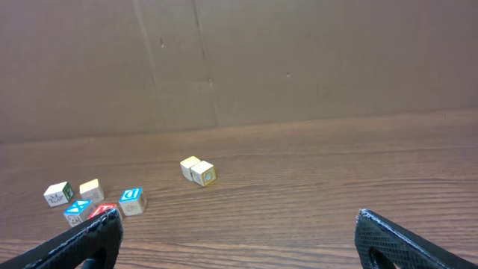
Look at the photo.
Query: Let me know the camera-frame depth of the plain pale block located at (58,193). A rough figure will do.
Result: 43 cm
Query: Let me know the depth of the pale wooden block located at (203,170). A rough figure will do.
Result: 42 cm
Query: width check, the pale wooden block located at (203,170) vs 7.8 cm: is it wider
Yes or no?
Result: No
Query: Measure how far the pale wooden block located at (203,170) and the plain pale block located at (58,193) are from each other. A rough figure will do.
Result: 27 cm
